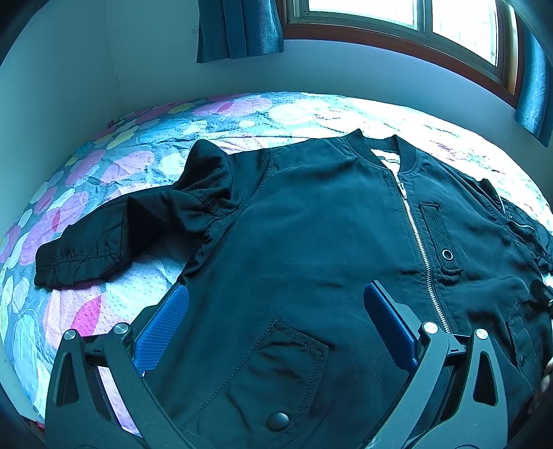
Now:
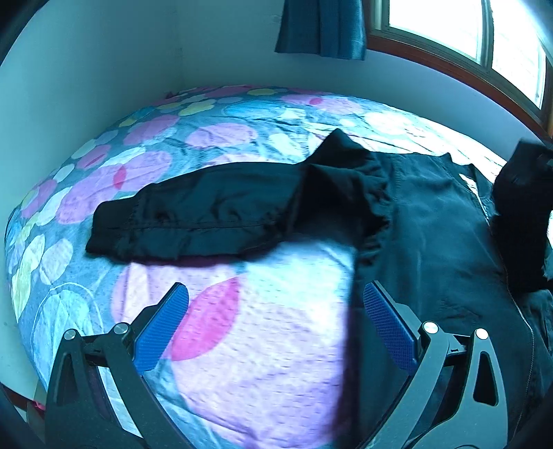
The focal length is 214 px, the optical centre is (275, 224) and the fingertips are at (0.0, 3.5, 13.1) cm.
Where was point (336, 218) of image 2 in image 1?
[172, 237]
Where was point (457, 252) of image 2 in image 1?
[328, 255]
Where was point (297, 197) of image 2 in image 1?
[123, 226]
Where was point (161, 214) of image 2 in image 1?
[68, 251]
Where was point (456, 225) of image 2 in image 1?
[341, 216]
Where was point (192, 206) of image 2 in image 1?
[84, 242]
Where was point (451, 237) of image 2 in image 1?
[326, 234]
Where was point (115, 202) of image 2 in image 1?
[48, 244]
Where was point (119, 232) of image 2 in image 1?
[48, 268]
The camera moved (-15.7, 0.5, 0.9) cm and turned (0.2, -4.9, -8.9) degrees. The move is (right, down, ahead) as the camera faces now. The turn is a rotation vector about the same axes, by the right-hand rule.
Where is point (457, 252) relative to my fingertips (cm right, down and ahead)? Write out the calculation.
Same point in image 1: (328, 255)
Lens distortion: too large to triangulate
Depth by eye ≈ 18.4 cm
Right of the camera ≈ 21.7 cm
Down from the camera ≈ 3.4 cm
Offset = (right, down, depth) - fingertips = (21.7, 3.4, 18.4) - (0.0, 3.5, 13.1) = (21.7, -0.1, 5.3) cm
Is that point where the fingertips would close? no
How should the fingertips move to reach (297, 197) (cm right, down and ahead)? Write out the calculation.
Same point in image 1: (123, 226)
Lens distortion: too large to triangulate
Depth by eye ≈ 18.1 cm
Right of the camera = (x - centre x) * depth / focal length = (297 - 275) * 18.1 / 214 = 1.9 cm
Down from the camera = (y - centre y) * depth / focal length = (197 - 224) * 18.1 / 214 = -2.3 cm
Offset = (right, down, depth) - fingertips = (1.9, -2.3, 18.1) - (0.0, 3.5, 13.1) = (1.9, -5.8, 5.0) cm
Is that point where the fingertips would close? no
